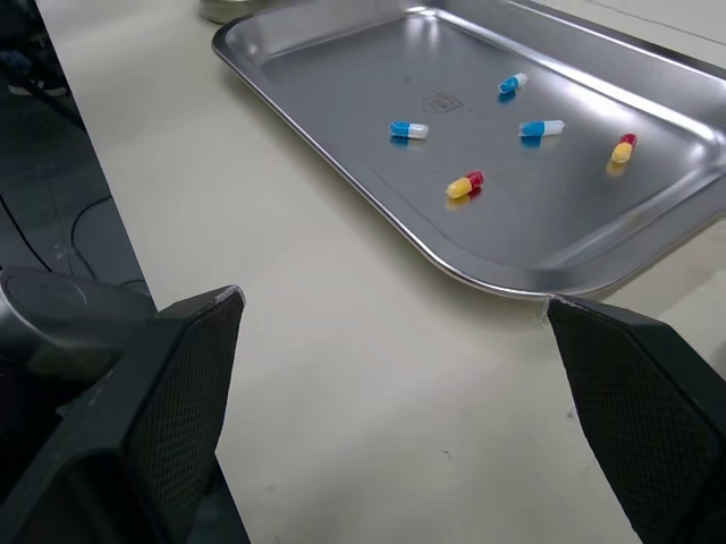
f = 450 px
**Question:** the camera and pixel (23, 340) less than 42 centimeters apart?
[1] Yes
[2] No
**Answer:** 1

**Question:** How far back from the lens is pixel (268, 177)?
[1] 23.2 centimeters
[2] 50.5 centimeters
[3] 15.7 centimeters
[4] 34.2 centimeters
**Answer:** 1

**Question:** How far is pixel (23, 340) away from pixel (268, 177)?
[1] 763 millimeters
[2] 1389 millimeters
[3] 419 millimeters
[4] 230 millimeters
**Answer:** 4

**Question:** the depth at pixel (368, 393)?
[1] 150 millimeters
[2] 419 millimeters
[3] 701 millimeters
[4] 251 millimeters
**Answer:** 1

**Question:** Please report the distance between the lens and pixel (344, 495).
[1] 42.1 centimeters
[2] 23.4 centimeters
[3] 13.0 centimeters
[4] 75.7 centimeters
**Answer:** 3

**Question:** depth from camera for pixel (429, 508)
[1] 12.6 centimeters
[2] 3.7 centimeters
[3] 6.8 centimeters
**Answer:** 1

